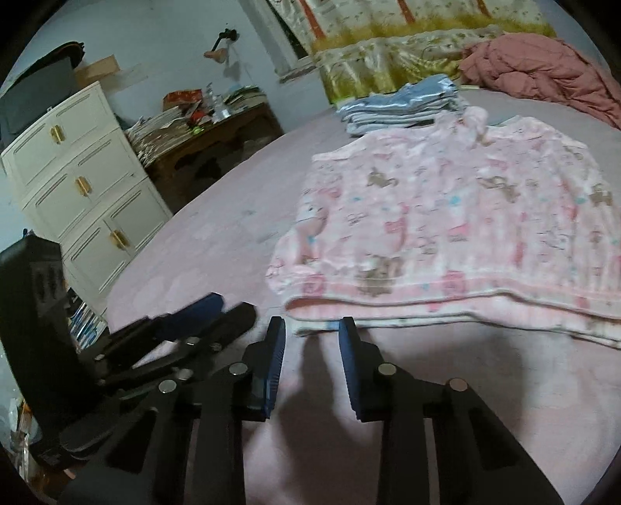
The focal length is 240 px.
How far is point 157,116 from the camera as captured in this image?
856mm

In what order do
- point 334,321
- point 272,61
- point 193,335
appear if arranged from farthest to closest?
point 272,61 → point 334,321 → point 193,335

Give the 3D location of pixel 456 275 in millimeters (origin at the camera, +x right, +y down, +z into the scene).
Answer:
(82, 7, 116)

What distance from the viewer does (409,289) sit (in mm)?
126

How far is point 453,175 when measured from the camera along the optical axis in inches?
7.40

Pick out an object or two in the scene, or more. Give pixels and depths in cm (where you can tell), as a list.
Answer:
- white drawer cabinet (85, 187)
- pants (446, 233): 13.7 cm

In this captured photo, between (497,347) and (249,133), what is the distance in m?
1.54

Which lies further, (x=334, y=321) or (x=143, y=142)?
(x=143, y=142)

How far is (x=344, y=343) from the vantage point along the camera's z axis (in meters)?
0.10

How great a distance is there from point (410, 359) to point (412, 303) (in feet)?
0.10

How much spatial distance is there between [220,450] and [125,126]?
69.17 inches

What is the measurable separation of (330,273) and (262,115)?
1.59 meters

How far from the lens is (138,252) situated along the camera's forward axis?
37.57 inches

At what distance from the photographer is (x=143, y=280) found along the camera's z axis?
13.42 inches

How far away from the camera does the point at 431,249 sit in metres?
0.13

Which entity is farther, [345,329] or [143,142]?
[143,142]

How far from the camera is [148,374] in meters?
0.08

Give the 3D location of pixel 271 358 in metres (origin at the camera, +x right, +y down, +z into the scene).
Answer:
(-0.015, 0.037, 0.087)
